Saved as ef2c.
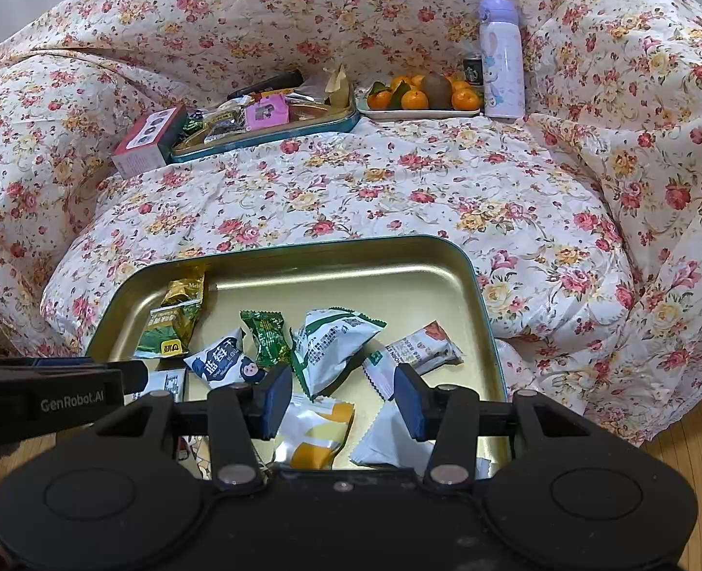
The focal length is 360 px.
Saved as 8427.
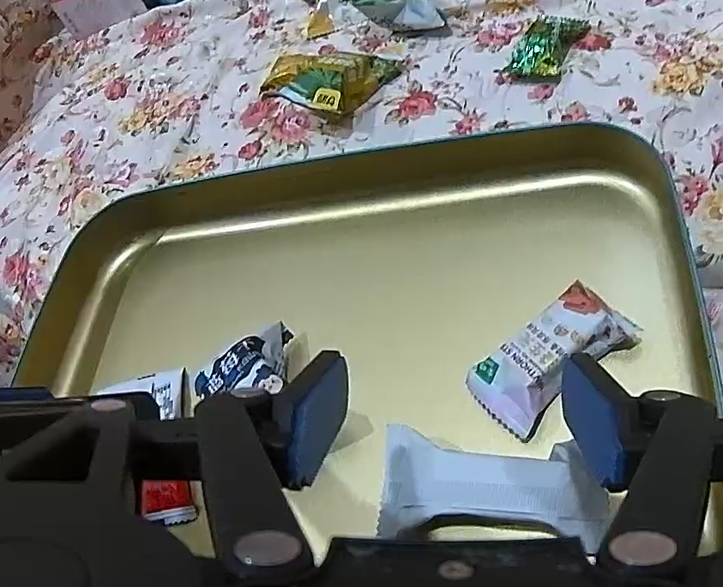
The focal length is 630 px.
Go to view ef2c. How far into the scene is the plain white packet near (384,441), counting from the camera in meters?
Approximately 0.198 m.

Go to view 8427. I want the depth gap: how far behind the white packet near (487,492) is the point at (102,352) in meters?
I'd say 0.120 m.

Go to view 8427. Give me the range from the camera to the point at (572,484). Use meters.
The depth is 0.202 m.

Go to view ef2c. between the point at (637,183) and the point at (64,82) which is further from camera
That would be the point at (64,82).

